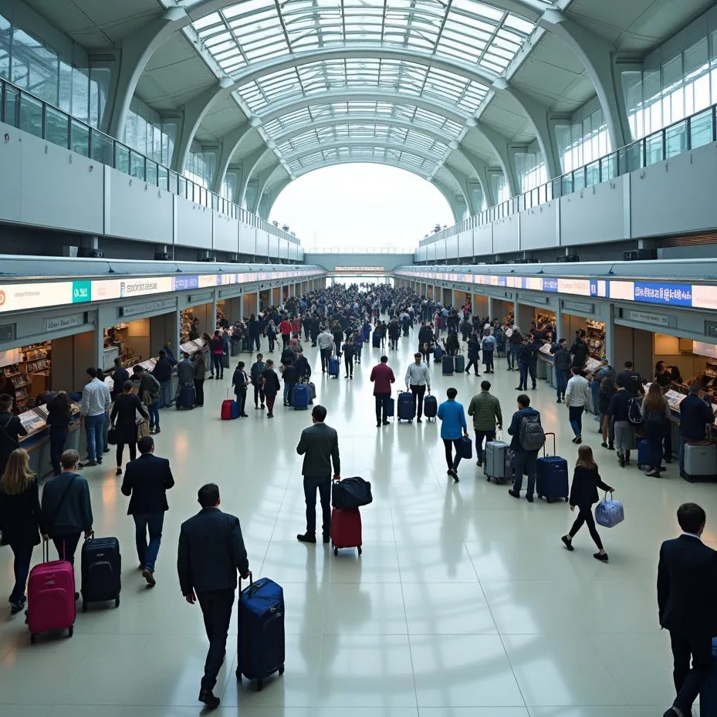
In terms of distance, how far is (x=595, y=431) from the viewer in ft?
40.8

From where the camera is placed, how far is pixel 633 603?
5.57 meters

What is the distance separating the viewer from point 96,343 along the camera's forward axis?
37.9 feet

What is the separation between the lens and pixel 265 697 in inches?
170

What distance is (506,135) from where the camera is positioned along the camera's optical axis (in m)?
34.4

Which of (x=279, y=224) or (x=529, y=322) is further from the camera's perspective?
(x=279, y=224)

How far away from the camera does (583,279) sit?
14.3m

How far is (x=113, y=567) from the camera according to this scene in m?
5.57

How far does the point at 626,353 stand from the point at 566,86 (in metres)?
14.3

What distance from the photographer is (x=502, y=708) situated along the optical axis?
4179 millimetres

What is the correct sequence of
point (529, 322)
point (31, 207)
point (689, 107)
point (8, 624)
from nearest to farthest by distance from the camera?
point (8, 624), point (31, 207), point (689, 107), point (529, 322)

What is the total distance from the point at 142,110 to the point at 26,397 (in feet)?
49.7

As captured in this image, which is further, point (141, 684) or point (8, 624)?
point (8, 624)

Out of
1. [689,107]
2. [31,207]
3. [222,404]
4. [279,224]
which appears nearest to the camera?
[31,207]

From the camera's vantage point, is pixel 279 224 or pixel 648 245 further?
pixel 279 224

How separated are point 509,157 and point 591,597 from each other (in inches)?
1272

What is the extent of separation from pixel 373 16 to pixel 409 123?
1829 cm

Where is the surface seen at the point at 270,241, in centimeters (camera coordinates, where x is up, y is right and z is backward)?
(752, -568, -4261)

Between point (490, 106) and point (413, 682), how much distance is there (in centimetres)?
3072

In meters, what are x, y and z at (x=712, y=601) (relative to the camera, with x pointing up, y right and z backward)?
(-1.42, 2.07, -3.84)

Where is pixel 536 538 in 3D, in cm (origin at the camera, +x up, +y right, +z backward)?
(-194, 191, -711)

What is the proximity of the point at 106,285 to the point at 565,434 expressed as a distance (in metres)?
8.42

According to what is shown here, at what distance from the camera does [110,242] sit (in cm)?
1608
